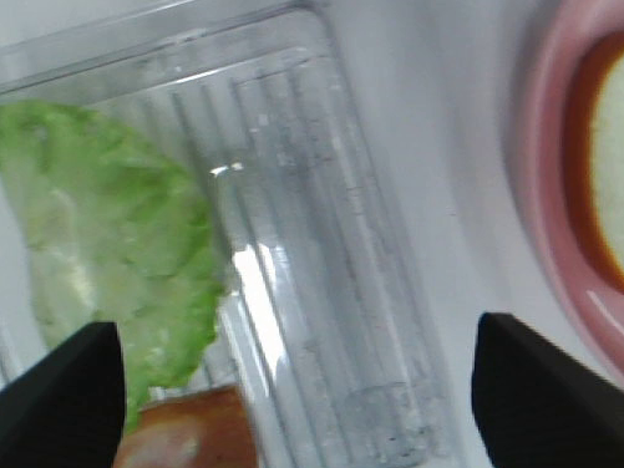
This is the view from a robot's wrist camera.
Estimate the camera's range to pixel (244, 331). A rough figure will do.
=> 24 cm
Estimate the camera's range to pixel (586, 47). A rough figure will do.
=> 22 cm
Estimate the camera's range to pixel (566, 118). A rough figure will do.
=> 22 cm
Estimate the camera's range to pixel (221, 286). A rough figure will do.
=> 22 cm
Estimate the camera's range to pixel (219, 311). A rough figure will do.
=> 24 cm
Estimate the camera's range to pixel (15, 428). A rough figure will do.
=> 8 cm
